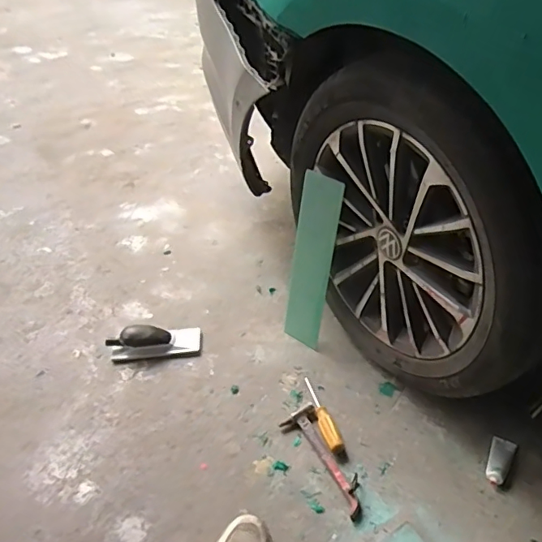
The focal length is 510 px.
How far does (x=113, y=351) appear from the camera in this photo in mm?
1171

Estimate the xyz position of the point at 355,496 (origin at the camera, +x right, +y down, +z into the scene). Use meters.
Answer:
(0.150, 0.398, 0.869)

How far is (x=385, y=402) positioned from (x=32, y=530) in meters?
0.67

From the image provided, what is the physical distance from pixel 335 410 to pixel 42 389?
2.030ft

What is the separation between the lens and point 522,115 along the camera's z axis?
55.5cm

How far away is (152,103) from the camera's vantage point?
2226 millimetres

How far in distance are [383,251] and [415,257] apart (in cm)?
7.1

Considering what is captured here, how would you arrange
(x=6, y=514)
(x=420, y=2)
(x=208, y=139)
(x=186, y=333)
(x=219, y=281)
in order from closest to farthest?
(x=420, y=2) < (x=6, y=514) < (x=186, y=333) < (x=219, y=281) < (x=208, y=139)

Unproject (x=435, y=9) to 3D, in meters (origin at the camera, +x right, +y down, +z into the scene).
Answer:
(0.201, -0.317, 0.610)

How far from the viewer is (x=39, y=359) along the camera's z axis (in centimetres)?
119.7

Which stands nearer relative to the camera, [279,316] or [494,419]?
[494,419]

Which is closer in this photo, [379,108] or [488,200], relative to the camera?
[488,200]

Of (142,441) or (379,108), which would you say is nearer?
(379,108)

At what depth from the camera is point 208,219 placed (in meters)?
1.59

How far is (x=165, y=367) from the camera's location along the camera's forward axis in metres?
1.14

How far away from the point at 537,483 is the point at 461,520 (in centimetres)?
16.2

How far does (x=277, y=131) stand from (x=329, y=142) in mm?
241

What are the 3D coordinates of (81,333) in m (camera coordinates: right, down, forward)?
(-0.436, 0.149, 1.241)

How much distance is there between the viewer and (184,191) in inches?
67.50

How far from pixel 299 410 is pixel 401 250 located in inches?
14.90

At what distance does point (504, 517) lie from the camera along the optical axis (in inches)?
32.28

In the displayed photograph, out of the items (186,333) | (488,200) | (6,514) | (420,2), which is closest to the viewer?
(420,2)

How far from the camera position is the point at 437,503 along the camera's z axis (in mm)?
857
